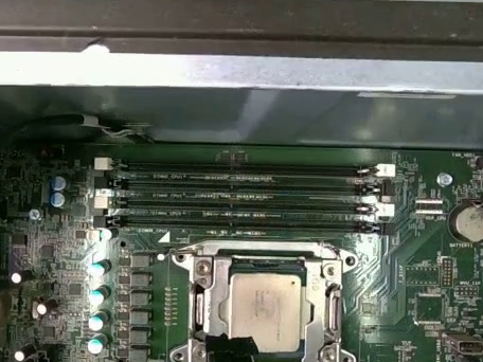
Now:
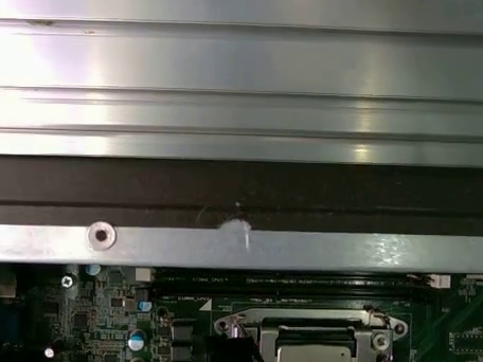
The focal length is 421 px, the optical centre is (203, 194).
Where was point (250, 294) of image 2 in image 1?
[206, 227]
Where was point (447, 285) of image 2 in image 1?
[396, 213]
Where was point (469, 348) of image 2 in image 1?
[419, 281]
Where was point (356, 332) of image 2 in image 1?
[307, 262]
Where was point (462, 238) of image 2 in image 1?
[290, 60]
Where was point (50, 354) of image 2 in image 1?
[17, 278]
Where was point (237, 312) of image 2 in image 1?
[194, 244]
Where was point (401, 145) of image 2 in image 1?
hidden
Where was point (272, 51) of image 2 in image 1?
hidden
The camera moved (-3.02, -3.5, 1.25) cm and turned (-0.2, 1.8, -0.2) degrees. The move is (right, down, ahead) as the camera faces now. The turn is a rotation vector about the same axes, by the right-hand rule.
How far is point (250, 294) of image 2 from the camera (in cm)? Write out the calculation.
Match in image 1: (206, 227)
Lens distortion: small
Without the rotation = (206, 227) rotated by (0.2, -1.8, 0.2) degrees = (193, 226)
Disparity in y = 226 - 294 = -68 px
Pixels from centre = 226 - 194 = 32 px
Depth = (focal length * move down - pixels from centre * move ahead) / disparity = (421 * (-3.5) - 32 * 1.25) / (-68) = (-1473.5 - 40) / (-68) = -1513.5 / (-68) = 22.3 cm
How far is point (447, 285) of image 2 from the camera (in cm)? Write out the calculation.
Match in image 1: (396, 213)
Lens distortion: small
Without the rotation = (396, 213) rotated by (0.2, -1.8, 0.2) degrees = (380, 212)
Disparity in y = 212 - 285 = -73 px
Pixels from centre = 212 - 194 = 18 px
Depth = (focal length * move down - pixels from centre * move ahead) / disparity = (421 * (-3.5) - 18 * 1.25) / (-73) = (-1473.5 - 22.5) / (-73) = -1496 / (-73) = 20.5 cm
